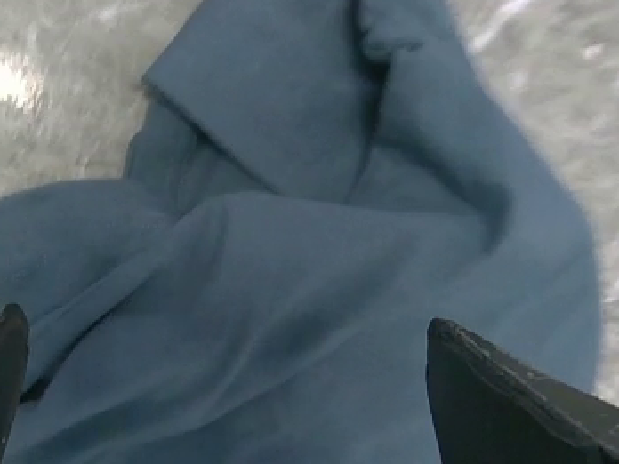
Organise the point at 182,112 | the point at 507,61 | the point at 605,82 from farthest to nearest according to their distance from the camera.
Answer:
the point at 605,82, the point at 507,61, the point at 182,112

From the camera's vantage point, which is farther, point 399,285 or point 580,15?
point 580,15

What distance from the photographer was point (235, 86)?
27.4 cm

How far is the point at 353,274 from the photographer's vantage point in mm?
244

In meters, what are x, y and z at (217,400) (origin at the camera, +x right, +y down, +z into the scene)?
(-0.032, 0.059, 0.238)

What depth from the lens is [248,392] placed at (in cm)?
24.0

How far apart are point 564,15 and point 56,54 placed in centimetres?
23.7

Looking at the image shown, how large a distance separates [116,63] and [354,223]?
4.23 inches

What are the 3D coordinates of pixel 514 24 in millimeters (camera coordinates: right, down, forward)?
(94, -96, 332)

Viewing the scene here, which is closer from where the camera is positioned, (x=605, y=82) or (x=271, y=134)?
(x=271, y=134)

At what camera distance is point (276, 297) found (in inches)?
9.43

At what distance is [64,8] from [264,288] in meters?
0.126

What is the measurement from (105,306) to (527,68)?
0.224m

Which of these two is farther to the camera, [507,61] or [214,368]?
[507,61]

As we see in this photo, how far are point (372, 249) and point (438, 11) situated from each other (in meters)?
0.110

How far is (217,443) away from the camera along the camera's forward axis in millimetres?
246

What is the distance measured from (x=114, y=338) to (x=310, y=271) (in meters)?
0.072

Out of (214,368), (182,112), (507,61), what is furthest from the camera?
(507,61)

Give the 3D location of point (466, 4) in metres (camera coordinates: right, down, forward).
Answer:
(0.070, -0.102, 0.320)

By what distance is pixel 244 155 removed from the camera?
0.272 m

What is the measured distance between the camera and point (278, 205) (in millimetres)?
247

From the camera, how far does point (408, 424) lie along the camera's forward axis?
0.852 feet

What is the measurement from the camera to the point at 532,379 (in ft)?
0.363
